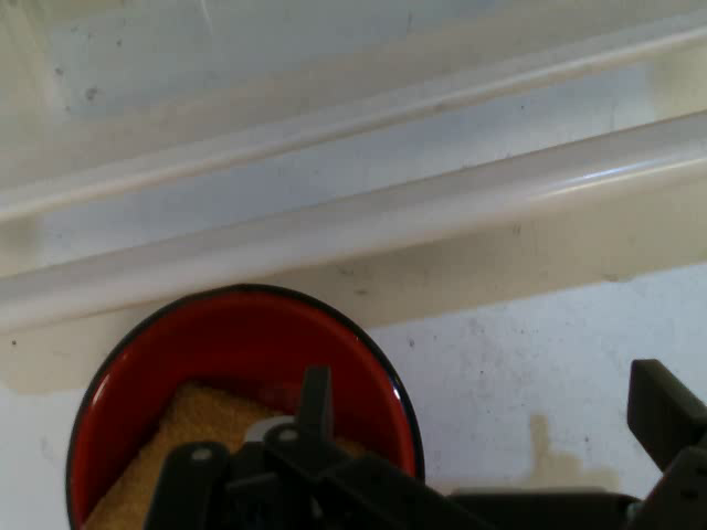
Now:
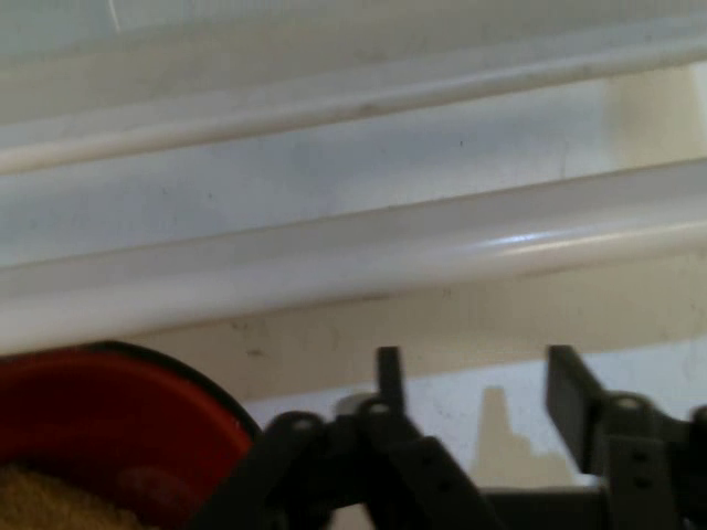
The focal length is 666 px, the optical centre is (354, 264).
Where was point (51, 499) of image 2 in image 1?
[221, 405]
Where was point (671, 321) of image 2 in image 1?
out of view
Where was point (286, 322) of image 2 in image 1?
[385, 266]
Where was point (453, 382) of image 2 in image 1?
[525, 306]
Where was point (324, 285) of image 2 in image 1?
[419, 225]
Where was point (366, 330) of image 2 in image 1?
[450, 268]
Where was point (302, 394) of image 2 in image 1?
[402, 322]
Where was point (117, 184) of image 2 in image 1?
[243, 166]
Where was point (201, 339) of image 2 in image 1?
[319, 283]
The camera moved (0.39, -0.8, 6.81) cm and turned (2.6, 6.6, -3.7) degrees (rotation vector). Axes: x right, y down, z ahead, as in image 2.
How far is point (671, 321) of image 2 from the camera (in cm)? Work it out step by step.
Same point in image 1: out of view, so can't triangulate
Depth ≈ 27.7 cm
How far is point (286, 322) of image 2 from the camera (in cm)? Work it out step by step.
Same point in image 1: (385, 266)
Lens distortion: small
Without the rotation = (385, 266) rotated by (-2.6, -6.6, 3.7) degrees = (307, 296)
Disparity in y = 296 - 322 = -26 px
Pixels from centre = 296 - 264 = 32 px
Depth = (focal length * move down - pixels from centre * move ahead) / disparity = (666 * (-0.8) - 32 * 6.81) / (-26) = (-532.8 - 217.92) / (-26) = -750.72 / (-26) = 28.9 cm
